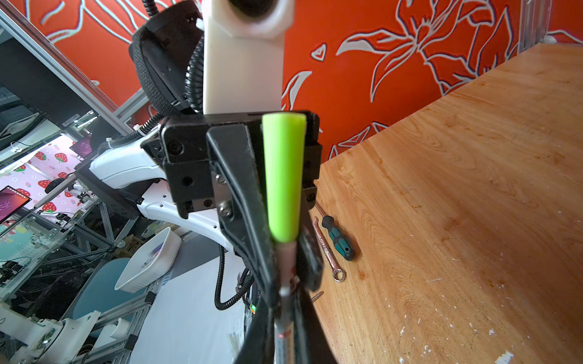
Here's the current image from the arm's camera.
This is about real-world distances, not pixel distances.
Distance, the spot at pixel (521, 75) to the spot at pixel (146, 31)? Roughly 0.722 metres in a straight line.
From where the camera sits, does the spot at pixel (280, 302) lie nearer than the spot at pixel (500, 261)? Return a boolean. true
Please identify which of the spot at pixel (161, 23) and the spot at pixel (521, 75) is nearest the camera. The spot at pixel (161, 23), by the look of it.
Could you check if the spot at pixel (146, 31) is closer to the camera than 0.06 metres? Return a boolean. false
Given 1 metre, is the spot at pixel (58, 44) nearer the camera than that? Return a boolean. true
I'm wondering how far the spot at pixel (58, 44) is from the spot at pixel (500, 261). Looks like 0.938 metres.
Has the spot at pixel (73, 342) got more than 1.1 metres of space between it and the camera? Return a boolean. false
